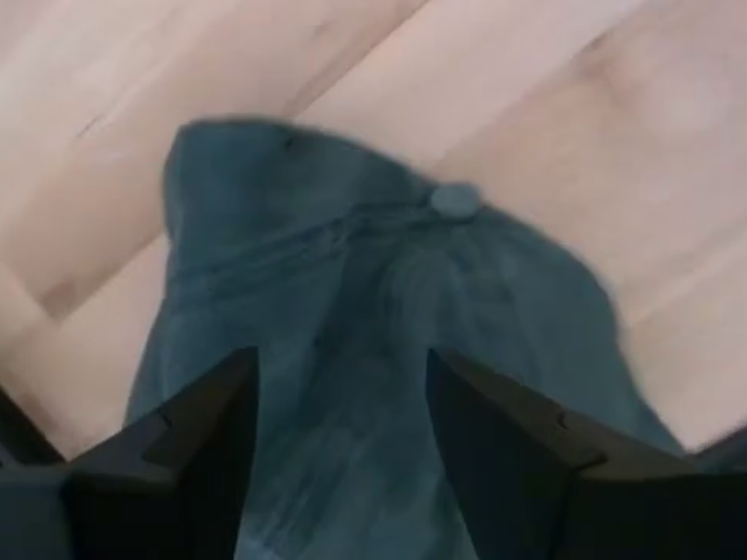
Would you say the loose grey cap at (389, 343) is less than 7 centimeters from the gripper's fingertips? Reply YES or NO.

NO

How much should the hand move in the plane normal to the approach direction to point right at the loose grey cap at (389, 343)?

right 2.5 centimeters, down 3.3 centimeters

